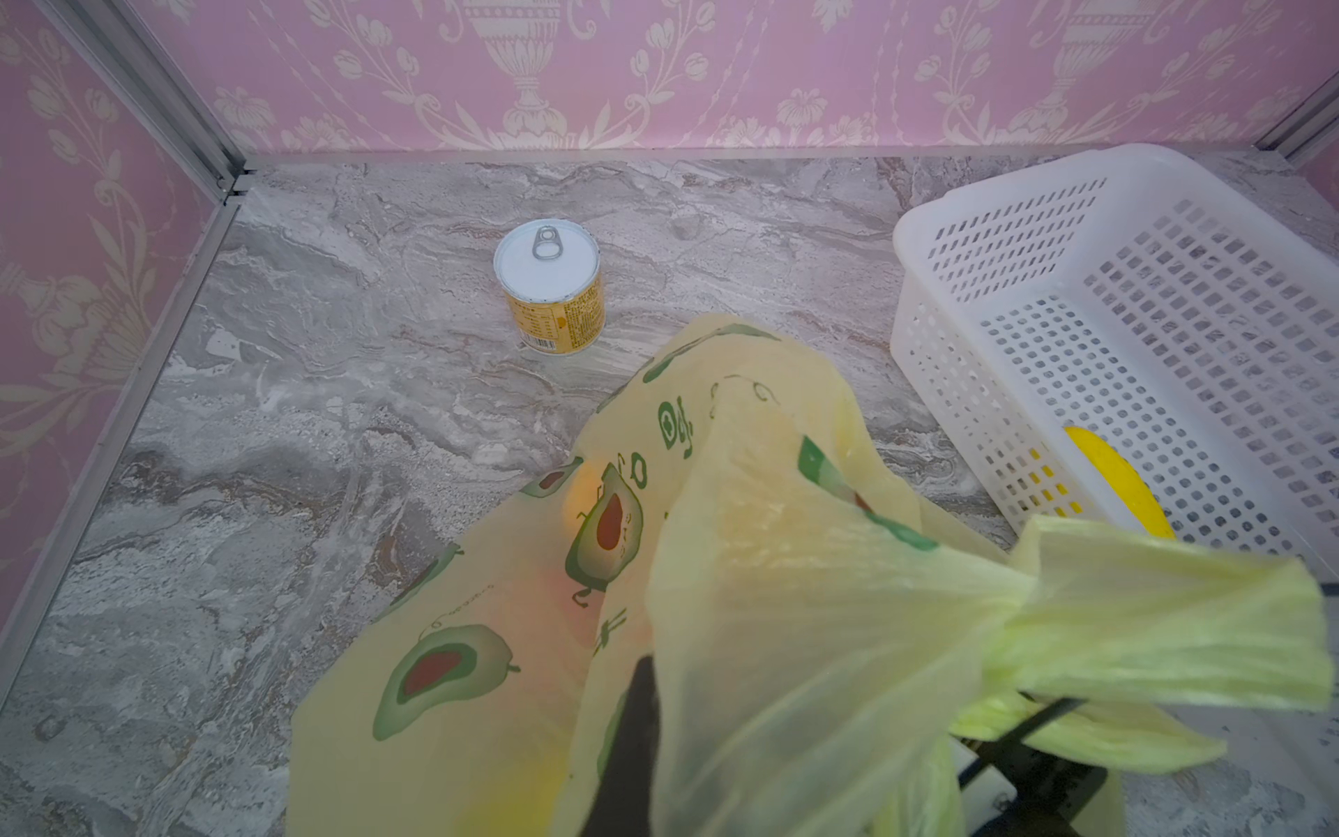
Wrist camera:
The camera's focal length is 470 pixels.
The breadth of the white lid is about 75mm.
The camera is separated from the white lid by 339mm.
